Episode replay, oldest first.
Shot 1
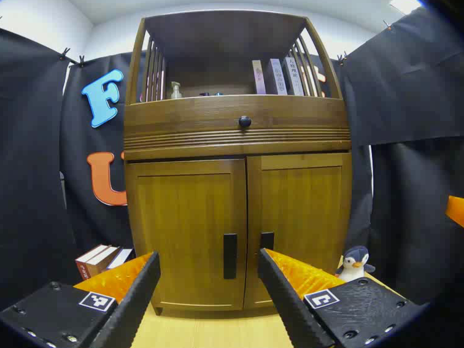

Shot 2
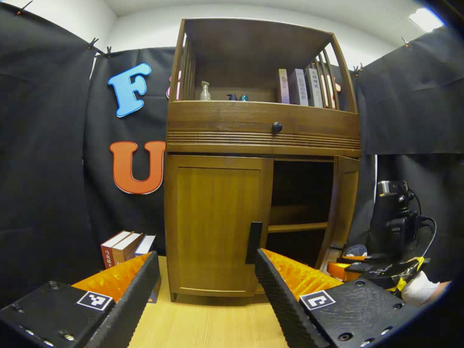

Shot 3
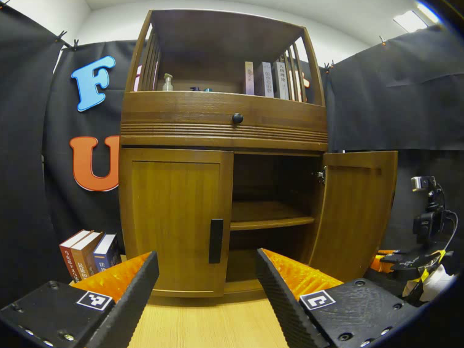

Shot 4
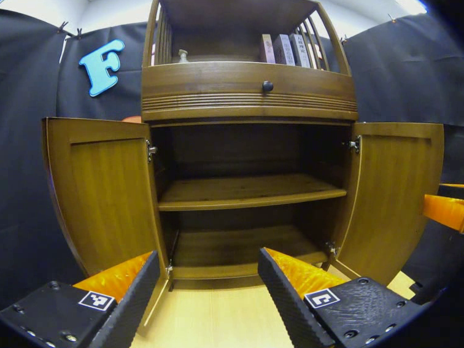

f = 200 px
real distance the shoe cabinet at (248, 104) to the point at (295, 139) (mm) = 448
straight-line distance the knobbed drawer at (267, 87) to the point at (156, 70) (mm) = 248
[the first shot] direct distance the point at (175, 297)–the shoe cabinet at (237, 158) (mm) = 448
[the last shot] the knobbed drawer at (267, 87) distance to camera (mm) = 379
